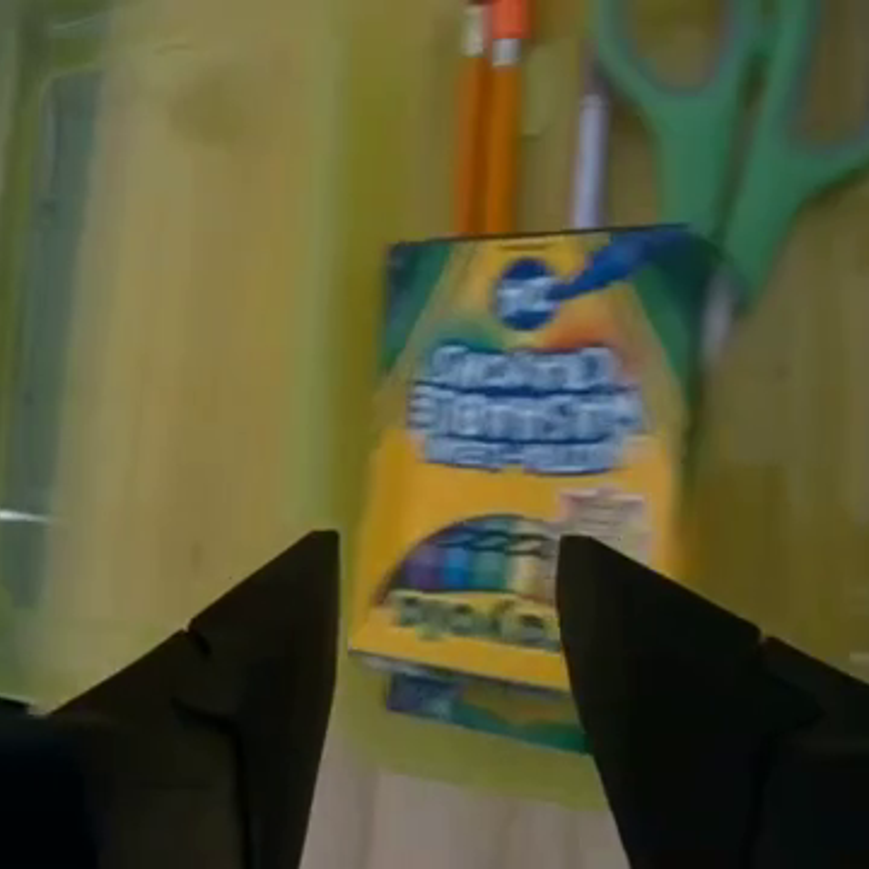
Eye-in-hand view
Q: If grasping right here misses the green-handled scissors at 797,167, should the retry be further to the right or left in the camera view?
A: right
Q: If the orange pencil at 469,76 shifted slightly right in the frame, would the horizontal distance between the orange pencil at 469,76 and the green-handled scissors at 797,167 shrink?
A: yes
